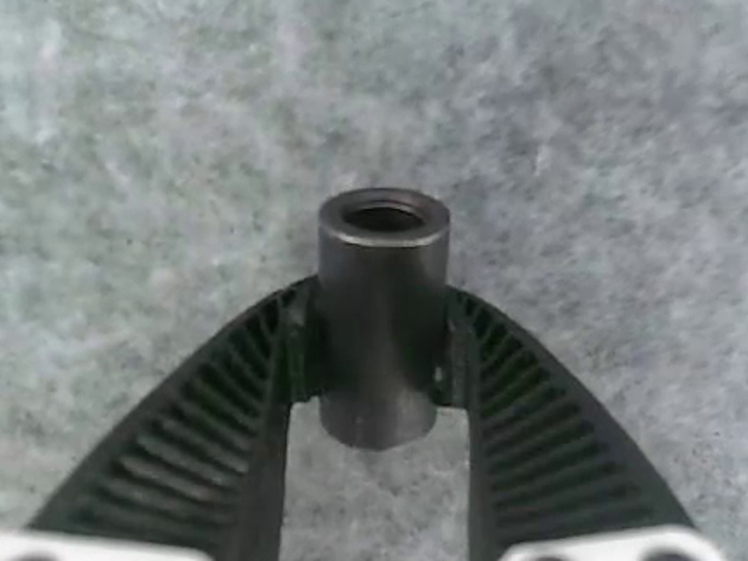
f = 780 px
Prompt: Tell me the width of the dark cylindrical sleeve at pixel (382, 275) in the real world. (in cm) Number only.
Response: 1.8

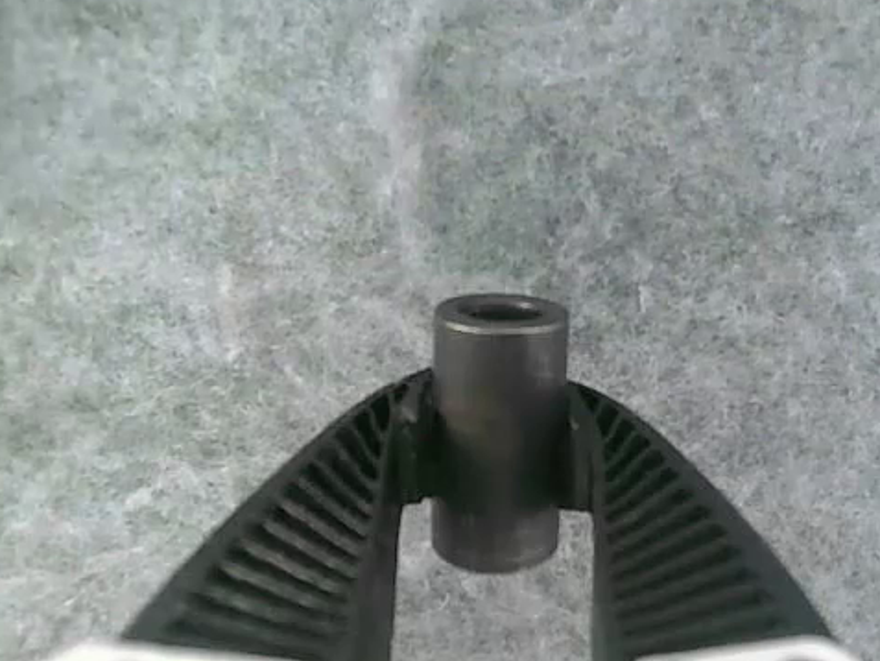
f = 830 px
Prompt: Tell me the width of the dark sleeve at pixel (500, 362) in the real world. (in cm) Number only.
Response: 1.9

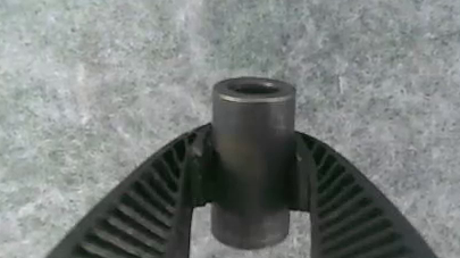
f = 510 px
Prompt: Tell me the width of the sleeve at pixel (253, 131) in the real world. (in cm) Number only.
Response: 2.0

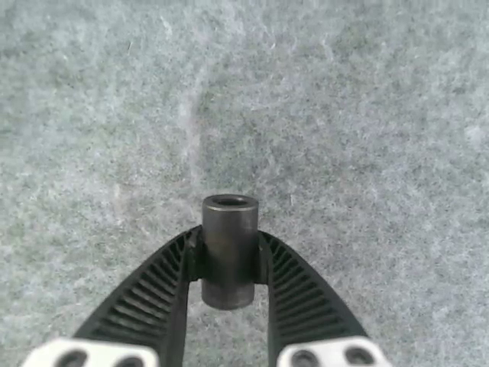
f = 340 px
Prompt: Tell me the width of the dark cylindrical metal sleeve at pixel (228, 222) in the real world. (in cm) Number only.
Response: 1.9

